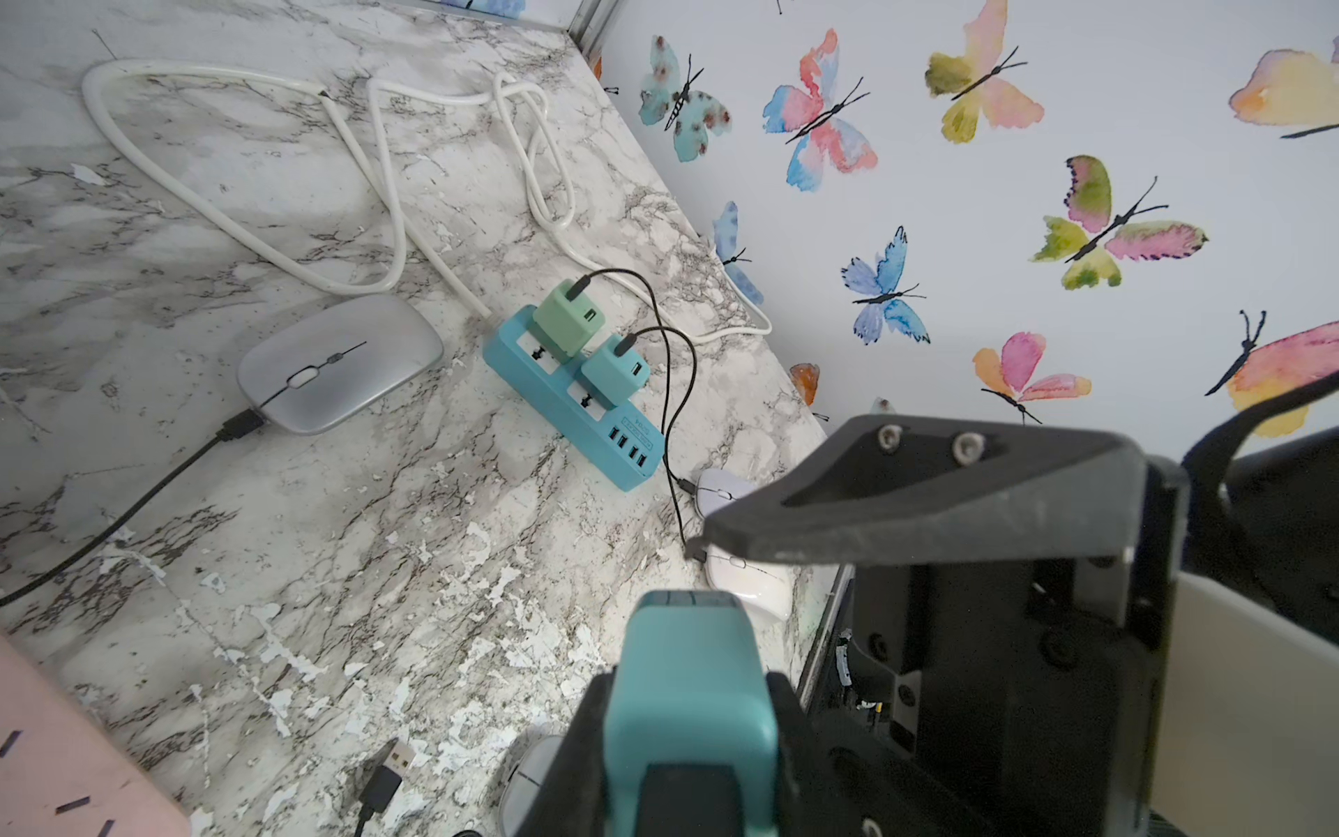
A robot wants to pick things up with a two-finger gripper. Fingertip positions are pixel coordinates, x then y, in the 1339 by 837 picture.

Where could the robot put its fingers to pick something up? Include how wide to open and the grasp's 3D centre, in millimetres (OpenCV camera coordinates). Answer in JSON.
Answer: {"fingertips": [[300, 310], [398, 413]], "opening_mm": 79, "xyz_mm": [-202, -37, 291]}

